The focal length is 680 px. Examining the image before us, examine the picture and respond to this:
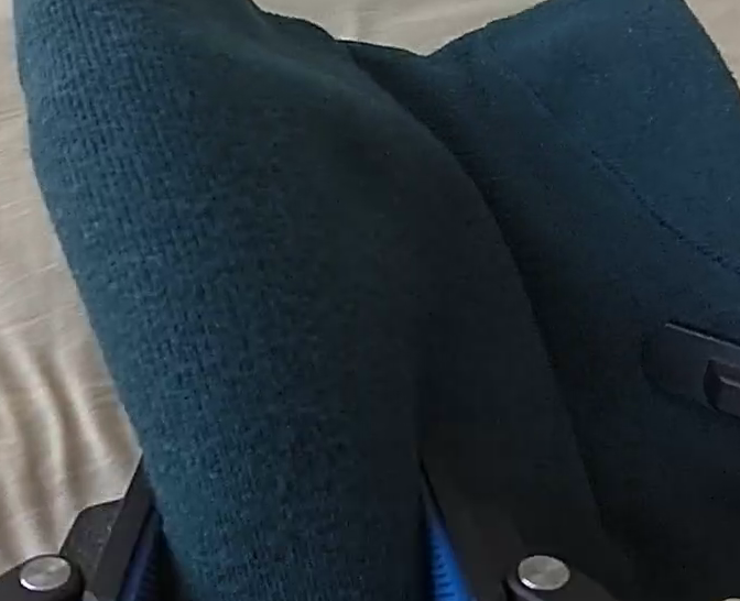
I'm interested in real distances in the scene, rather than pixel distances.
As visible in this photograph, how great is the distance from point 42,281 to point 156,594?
0.197 metres

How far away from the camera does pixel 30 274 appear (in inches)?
9.70

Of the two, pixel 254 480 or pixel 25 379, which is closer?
pixel 254 480

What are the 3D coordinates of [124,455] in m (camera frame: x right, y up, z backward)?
(-0.084, -0.055, -0.221)

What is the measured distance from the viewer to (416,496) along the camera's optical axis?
99 mm

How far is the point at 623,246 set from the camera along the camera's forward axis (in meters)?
0.173

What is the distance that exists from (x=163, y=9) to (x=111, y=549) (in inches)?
3.58

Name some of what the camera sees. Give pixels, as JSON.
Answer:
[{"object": "dark teal knitted sweater", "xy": [287, 223]}]

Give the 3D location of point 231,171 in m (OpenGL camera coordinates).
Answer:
(-0.021, 0.020, -0.101)

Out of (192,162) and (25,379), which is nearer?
(192,162)

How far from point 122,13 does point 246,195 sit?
0.041 metres

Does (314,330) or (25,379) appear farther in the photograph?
(25,379)

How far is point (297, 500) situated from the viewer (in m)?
0.088

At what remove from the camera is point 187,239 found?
9.5 cm

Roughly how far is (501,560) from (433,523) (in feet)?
0.044

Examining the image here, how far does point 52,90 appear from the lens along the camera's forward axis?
100mm

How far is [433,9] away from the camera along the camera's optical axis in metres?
0.456

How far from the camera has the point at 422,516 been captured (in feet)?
0.321
